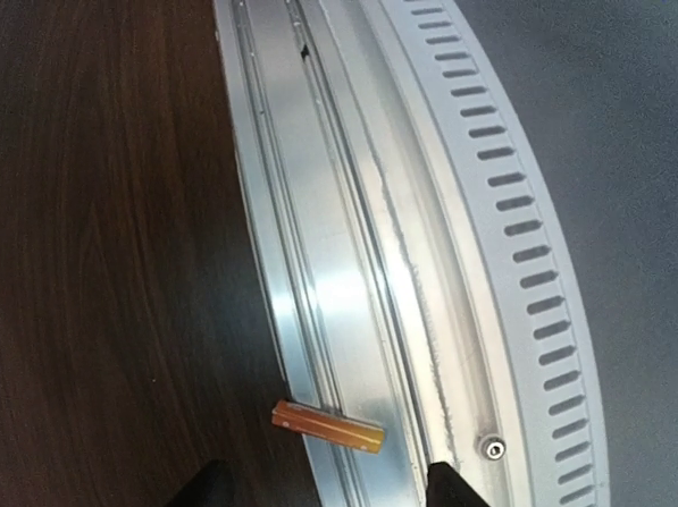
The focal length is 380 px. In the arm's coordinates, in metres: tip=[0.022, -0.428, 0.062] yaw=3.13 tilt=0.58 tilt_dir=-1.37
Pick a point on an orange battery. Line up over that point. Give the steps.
Orange battery: at (293, 416)
Going straight down, the gripper lands at: (345, 437)
Offset right in the picture ~ -0.020 m
Offset up in the picture ~ 0.008 m
Picture right, in the arm's axes = (cos(yaw), sin(yaw)) = (cos(3.13), sin(3.13)) = (-1.000, 0.012)
Picture up, in the arm's axes = (-sin(yaw), cos(yaw)) = (-0.012, -1.000)
Move = offset right * picture right + offset up * picture up = -0.020 * (-1.000, 0.012) + 0.008 * (-0.012, -1.000) = (0.020, -0.008) m
New position = tip + move = (0.022, -0.428) + (0.020, -0.008) = (0.042, -0.436) m
Distance to move = sqrt(0.020**2 + (-0.008)**2) = 0.022 m
Lined up before moving (within 0.02 m)? 0.022 >= 0.02, so no
